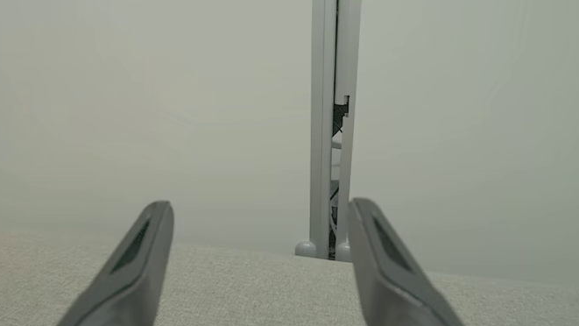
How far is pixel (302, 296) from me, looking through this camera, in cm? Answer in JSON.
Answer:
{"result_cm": 40.4}
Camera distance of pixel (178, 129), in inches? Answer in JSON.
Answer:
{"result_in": 29.6}
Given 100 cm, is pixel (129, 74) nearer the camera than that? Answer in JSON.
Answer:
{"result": true}
